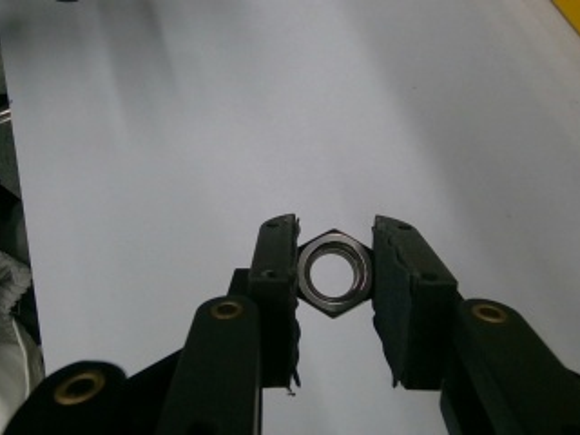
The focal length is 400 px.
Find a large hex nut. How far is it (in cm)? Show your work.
Pixel: (334, 243)
Edges: (334, 231), (334, 316)
Apparent size = 316 − 231 = 85 px
Physical size ≈ 2.4 cm
Depth = focal length × physical size / apparent size = 400 × 2.4 / 85 = 11.3 cm
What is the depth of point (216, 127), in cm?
24.6
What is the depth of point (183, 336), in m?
0.206
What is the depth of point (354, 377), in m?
0.186
